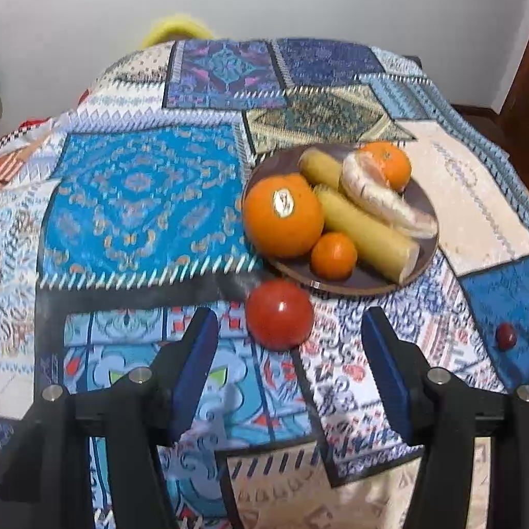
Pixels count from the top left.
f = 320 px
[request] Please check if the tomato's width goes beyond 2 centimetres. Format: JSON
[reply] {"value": true}
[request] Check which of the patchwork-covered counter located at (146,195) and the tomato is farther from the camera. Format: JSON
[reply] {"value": "patchwork-covered counter"}
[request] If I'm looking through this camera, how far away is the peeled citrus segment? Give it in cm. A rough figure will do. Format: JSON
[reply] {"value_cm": 24}
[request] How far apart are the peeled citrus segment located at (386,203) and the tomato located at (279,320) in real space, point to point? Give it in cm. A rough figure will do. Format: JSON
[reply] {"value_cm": 12}
